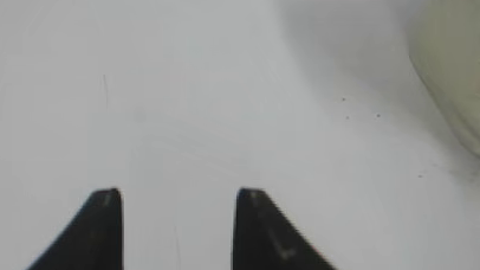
Along the direction of approach, how far does the bag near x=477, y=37 lie ahead of the tips?
The forward offset of the bag from the gripper's fingertips along the approach axis is 11.1 inches.
The bag sideways from the fingers: how far?
To line the gripper up with the bag, it needs to move 8.2 inches right.
